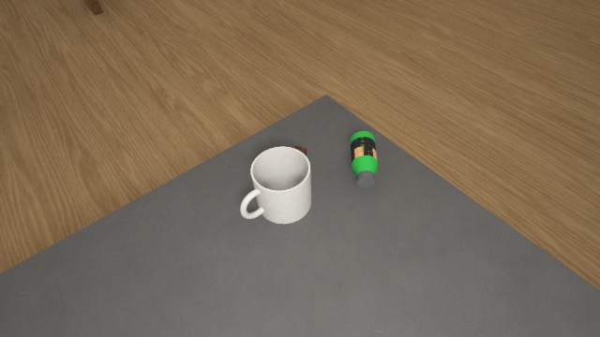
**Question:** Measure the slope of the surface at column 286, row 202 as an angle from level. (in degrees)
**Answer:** 90°

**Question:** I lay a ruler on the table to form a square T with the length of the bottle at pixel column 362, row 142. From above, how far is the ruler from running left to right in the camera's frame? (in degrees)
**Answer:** 6°

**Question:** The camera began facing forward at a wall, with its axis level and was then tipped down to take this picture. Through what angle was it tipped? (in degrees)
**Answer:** 50°

